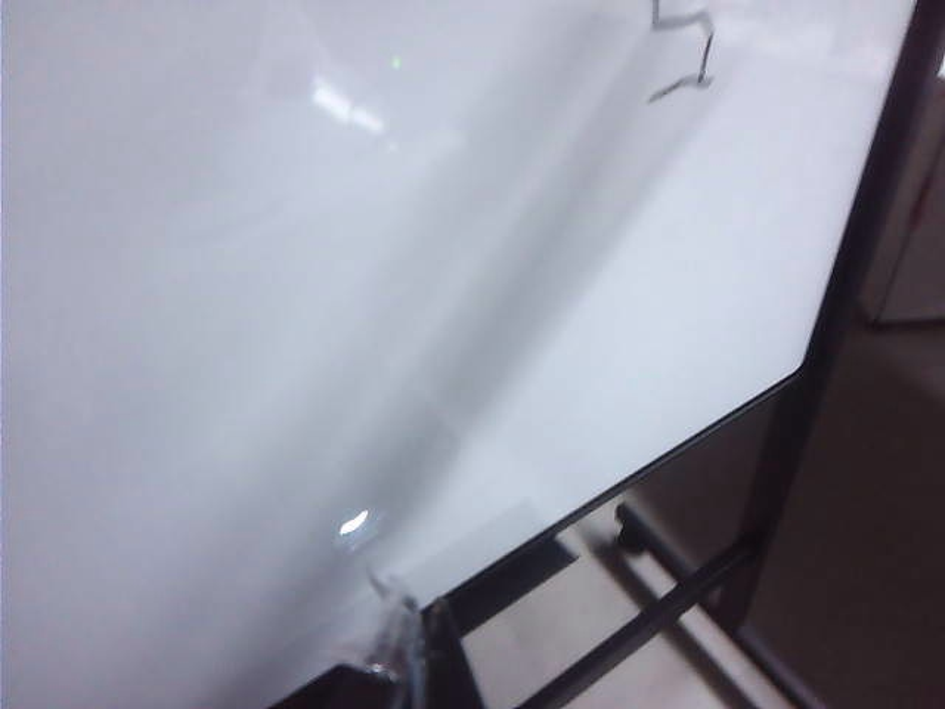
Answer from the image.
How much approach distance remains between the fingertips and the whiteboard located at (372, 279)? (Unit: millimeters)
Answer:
In the pointing direction, the distance still to close between the jaws and the whiteboard located at (372, 279) is 251 mm.
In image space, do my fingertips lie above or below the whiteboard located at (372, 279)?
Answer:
The fingertips appear below the whiteboard located at (372, 279) in the image.
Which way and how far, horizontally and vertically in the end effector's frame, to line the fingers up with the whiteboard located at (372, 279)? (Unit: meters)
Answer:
To center the whiteboard located at (372, 279) on the tool axis, the gripper moves 0.050 m to the left and 0.051 m down.
